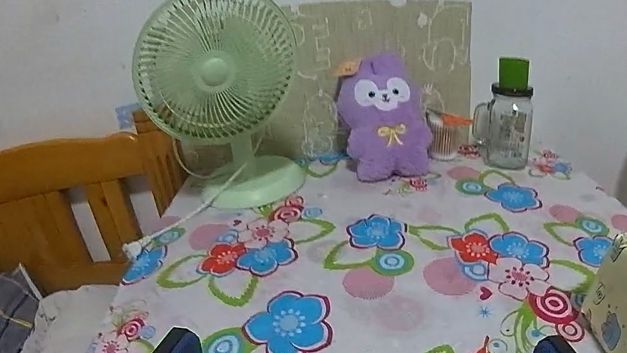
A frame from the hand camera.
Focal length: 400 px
Packing a shelf left to right in the order shown in the photo, does the purple plush toy go in after or before the green fan?
after
To group a napkin with the green fan, which side of the photo, left or right, should it be placed on?
left
If something is placed just right of the green lid in the picture, is it on the side of the green lid that faces the purple plush toy?
no
Does dragging the green lid leftward take it away from the middle of the image?
no
